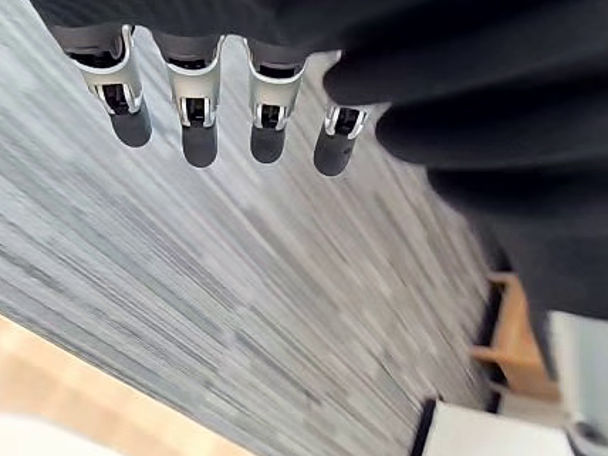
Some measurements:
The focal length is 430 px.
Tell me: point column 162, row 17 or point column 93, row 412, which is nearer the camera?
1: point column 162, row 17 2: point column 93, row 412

1: point column 162, row 17

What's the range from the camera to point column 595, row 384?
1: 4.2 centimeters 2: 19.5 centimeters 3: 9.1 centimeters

3: 9.1 centimeters

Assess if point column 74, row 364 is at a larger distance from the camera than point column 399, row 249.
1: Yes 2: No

2: No

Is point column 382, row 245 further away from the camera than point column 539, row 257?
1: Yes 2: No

1: Yes

